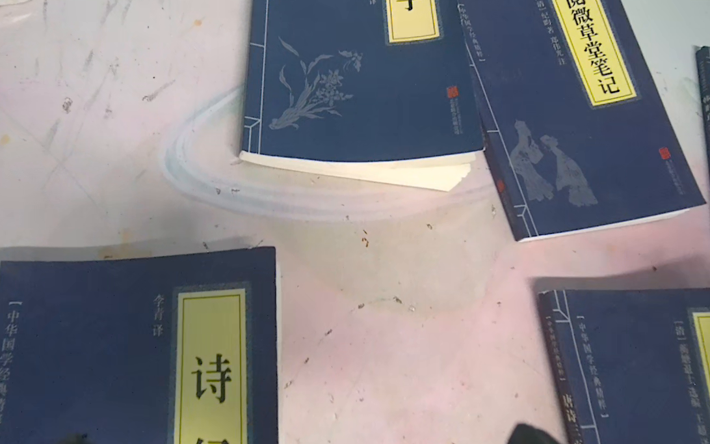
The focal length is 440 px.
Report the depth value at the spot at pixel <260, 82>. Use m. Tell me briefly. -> About 0.240m.
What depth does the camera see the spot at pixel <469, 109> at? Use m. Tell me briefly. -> I'd estimate 0.244m.
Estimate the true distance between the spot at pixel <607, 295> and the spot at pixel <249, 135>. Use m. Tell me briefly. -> Around 0.216m, point to point.
